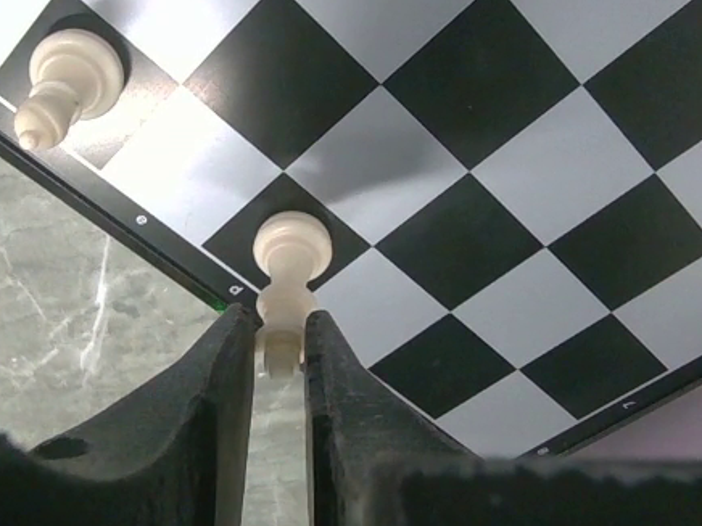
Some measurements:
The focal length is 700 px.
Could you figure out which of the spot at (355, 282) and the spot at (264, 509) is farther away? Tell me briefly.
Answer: I'd go with the spot at (264, 509).
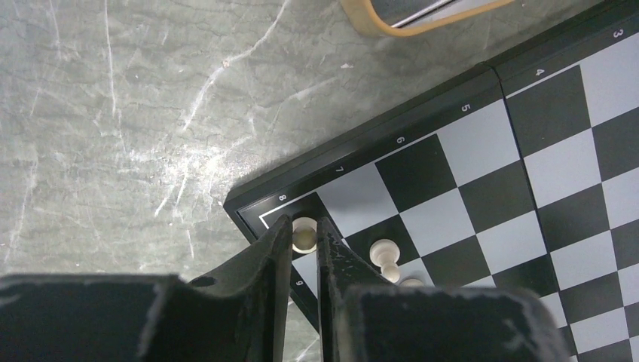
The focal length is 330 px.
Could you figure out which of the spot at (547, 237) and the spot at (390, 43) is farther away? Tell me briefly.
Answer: I'd go with the spot at (547, 237).
